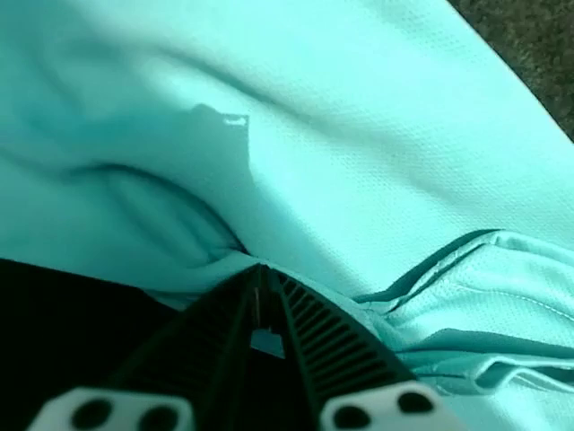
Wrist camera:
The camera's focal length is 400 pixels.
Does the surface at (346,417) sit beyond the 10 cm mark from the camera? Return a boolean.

false

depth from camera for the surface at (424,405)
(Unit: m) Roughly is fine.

0.08 m

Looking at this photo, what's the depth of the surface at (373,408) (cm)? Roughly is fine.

8 cm

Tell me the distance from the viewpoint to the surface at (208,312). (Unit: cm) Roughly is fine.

11 cm

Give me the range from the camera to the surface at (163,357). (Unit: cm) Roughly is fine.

9 cm

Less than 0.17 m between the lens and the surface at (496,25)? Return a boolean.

true

